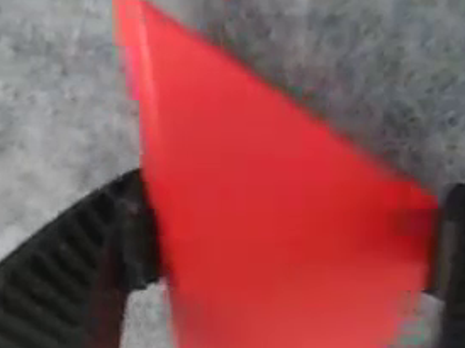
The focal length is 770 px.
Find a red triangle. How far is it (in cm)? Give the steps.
Pixel: (297, 243)
Opposite edges: (161, 245), (432, 197)
Apparent size = sqrt((432 - 161)**2 + (245 - 197)**2) = 275 px
Real size ~ 4.1 cm
Distance = focal length * real size / apparent size = 770 * 4.1 / 275 = 11.5 cm
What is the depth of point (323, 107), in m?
0.117
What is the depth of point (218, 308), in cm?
11.6
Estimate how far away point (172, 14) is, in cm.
11.1
